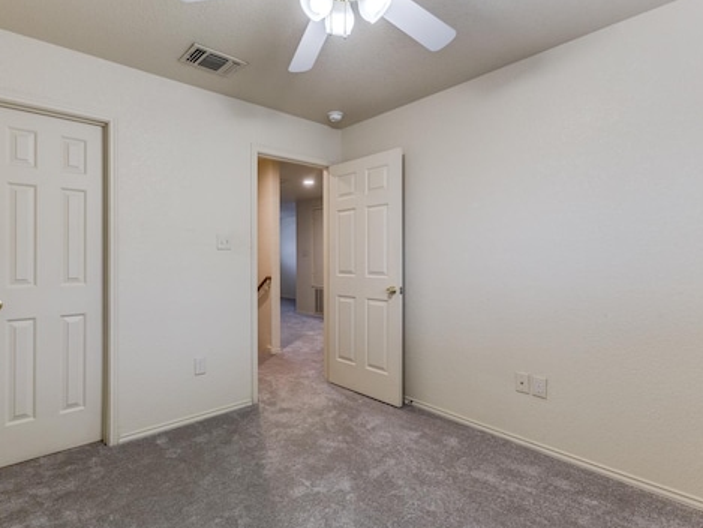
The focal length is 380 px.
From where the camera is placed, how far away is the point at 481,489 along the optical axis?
1.94 m

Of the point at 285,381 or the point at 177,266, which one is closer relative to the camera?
the point at 177,266

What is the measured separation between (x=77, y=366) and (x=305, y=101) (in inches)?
91.2

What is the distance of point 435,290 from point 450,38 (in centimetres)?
171

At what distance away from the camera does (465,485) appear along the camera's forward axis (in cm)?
197

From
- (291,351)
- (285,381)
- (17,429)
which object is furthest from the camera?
(291,351)

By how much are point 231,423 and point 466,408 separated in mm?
1587

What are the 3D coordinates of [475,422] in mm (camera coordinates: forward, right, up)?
(2645, 799, -1039)

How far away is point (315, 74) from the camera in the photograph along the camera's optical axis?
94.5 inches

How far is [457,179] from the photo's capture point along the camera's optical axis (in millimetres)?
2722

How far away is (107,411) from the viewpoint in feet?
7.16

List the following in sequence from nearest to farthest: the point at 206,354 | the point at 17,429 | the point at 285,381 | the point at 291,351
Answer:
the point at 17,429 < the point at 206,354 < the point at 285,381 < the point at 291,351

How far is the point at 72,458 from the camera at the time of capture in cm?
200

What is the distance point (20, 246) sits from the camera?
74.7 inches

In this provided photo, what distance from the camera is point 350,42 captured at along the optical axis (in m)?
2.08

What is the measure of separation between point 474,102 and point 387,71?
2.07 ft

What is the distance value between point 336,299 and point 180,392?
4.73ft

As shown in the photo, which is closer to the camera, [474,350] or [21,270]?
[21,270]

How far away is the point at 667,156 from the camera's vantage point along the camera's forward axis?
1.96m

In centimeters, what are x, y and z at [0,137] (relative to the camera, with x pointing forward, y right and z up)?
(182, -185, 67)

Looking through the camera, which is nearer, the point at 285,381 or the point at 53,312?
the point at 53,312

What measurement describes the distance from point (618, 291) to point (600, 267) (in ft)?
0.46

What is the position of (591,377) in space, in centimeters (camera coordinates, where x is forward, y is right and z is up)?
(219, 125, -60)
